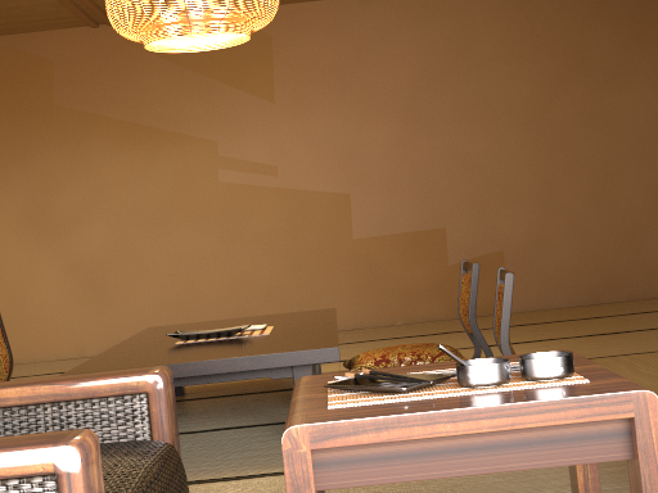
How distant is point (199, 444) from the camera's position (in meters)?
4.39

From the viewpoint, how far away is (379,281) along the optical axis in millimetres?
8597

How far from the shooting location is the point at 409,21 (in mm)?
8569

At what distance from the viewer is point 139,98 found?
858cm

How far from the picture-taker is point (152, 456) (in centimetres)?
203

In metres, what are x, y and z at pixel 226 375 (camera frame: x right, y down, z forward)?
(-0.37, 0.47, 4.15)

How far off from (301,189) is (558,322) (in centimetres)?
221

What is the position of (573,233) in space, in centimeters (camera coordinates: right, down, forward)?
(184, -10, 859)

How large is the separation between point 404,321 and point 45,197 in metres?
2.87

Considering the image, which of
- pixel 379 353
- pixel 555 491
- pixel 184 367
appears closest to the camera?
pixel 555 491

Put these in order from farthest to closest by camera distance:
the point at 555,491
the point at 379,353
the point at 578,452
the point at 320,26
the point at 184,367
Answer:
the point at 320,26, the point at 379,353, the point at 184,367, the point at 555,491, the point at 578,452

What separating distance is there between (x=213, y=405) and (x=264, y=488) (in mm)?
1921

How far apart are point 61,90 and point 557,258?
396cm

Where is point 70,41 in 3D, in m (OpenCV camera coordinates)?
(-1.97, -1.56, 8.58)

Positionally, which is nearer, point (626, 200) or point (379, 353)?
point (379, 353)

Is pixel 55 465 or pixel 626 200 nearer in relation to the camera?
pixel 55 465

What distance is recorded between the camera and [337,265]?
8.60 m

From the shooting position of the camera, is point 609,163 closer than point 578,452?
No

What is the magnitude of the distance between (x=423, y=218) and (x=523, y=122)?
1044mm

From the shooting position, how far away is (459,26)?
8566 millimetres

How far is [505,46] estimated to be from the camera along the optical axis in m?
8.57

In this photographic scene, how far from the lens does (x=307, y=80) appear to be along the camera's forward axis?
28.1 feet

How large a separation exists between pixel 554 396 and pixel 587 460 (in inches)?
4.1
